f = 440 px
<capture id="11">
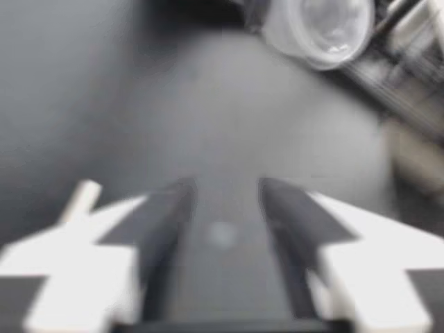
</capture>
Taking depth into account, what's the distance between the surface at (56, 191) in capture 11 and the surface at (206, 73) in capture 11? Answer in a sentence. The surface at (56, 191) in capture 11 and the surface at (206, 73) in capture 11 are 20.8 centimeters apart.
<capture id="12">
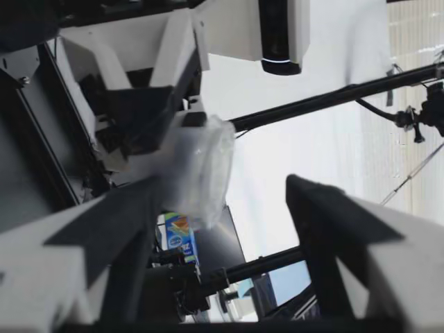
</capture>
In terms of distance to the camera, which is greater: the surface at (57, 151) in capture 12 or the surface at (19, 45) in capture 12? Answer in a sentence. Given the surface at (57, 151) in capture 12 and the surface at (19, 45) in capture 12, the farther one from the lens is the surface at (57, 151) in capture 12.
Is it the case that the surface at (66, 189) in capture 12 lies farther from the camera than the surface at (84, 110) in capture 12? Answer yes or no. no
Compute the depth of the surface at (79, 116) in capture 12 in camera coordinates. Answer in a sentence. The image puts the surface at (79, 116) in capture 12 at a depth of 72.1 centimeters.
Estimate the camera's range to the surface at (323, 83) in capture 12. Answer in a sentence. From where the picture was taken, the surface at (323, 83) in capture 12 is about 111.8 centimeters away.
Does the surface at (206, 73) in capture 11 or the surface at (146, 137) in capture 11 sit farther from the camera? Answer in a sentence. Of the surface at (206, 73) in capture 11 and the surface at (146, 137) in capture 11, the one with the larger depth is the surface at (206, 73) in capture 11.
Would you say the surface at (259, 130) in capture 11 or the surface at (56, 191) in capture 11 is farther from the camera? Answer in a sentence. As for the surface at (259, 130) in capture 11 and the surface at (56, 191) in capture 11, the farther away is the surface at (259, 130) in capture 11.
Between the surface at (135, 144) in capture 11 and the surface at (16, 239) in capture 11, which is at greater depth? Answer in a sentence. For the surface at (135, 144) in capture 11 versus the surface at (16, 239) in capture 11, the deeper object is the surface at (135, 144) in capture 11.
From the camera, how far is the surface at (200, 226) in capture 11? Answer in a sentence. The image puts the surface at (200, 226) in capture 11 at a depth of 33.7 centimeters.
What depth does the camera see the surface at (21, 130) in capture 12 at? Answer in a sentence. The camera depth at the surface at (21, 130) in capture 12 is 51.2 centimeters.
